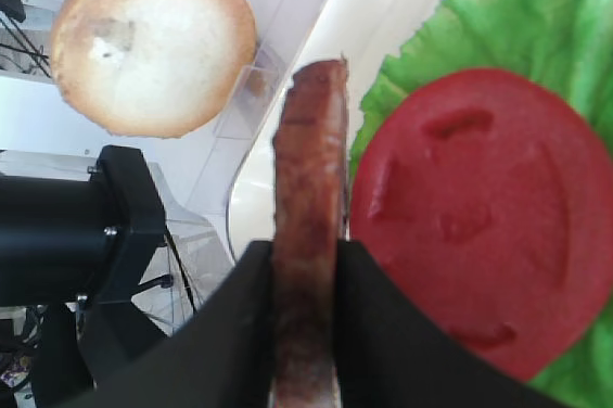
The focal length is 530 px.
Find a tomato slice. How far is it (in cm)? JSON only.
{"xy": [487, 205], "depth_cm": 13.9}
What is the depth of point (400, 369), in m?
0.07
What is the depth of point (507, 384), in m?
0.07
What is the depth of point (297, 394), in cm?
10.7
